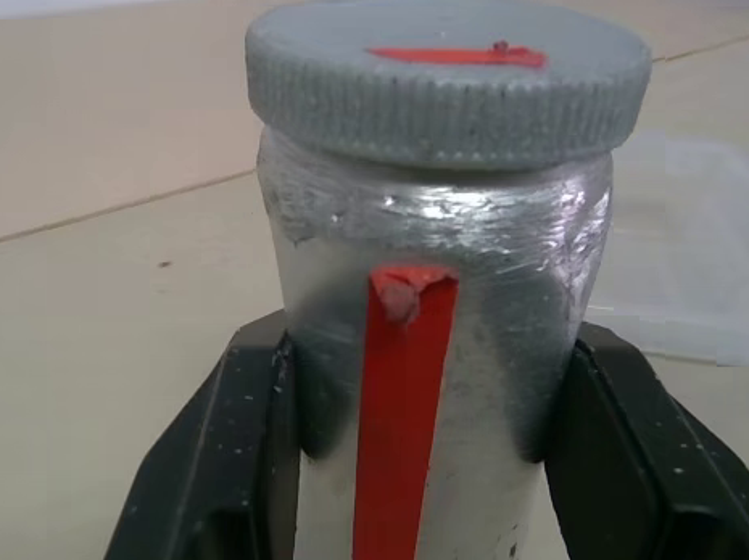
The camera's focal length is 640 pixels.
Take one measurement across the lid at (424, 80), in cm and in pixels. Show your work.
Real size: about 4.2 cm
Edge pixels: (248, 80), (648, 80)
Size in pixels = 648 - 248 = 400 px
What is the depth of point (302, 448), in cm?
9.0
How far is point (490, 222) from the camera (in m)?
0.065
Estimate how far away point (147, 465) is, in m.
0.065
